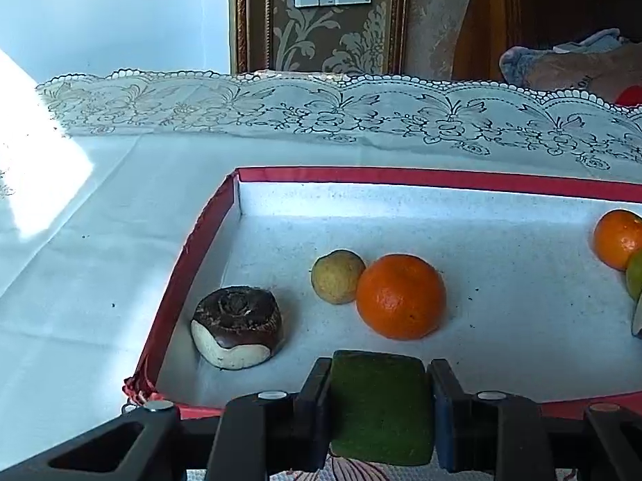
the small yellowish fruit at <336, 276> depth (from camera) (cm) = 25.9
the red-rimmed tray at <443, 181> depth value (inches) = 13.5
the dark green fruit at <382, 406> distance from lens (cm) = 12.9
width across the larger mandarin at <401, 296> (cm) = 4.3
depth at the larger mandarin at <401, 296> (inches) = 9.4
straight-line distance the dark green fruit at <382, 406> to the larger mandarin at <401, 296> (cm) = 11.0
